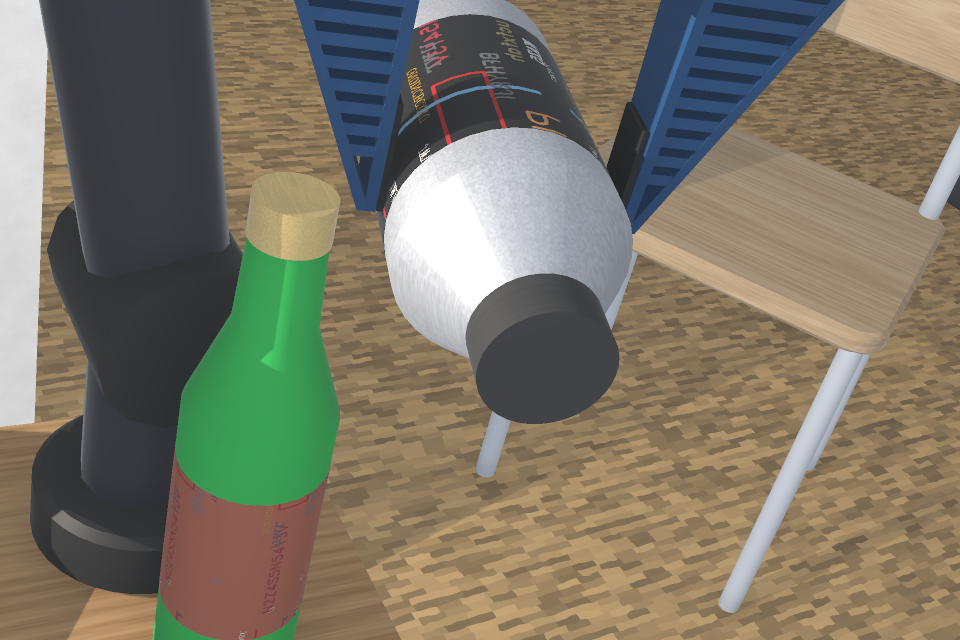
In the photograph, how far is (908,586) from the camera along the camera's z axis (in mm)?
1778

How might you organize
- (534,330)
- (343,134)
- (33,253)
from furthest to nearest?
(33,253), (343,134), (534,330)

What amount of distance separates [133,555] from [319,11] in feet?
1.161

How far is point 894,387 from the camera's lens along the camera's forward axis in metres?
2.211

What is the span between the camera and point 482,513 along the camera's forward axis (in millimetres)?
1703

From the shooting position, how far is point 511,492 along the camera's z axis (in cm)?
175.2

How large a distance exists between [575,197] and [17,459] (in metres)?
0.436

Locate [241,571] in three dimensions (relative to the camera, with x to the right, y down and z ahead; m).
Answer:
(-0.092, 0.097, 0.481)

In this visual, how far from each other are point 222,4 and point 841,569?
1.949 meters

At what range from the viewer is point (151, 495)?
21.75 inches

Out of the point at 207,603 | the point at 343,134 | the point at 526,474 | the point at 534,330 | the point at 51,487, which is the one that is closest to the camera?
the point at 534,330

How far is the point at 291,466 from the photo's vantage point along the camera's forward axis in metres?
0.457

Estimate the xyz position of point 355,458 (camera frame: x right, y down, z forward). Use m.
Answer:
(-0.173, 0.192, 1.737)

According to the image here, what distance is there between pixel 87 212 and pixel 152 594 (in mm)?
188

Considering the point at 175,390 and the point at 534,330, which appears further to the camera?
the point at 175,390

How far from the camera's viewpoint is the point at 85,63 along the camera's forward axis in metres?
0.429

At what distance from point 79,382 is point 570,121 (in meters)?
1.562

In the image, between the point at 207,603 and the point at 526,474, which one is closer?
the point at 207,603

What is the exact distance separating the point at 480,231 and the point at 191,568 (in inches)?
10.83

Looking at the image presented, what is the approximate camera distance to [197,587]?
0.489 meters

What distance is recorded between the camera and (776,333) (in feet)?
7.454

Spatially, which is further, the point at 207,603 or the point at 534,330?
the point at 207,603

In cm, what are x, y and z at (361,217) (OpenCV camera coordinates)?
(-21.6, -18.7, 227.8)
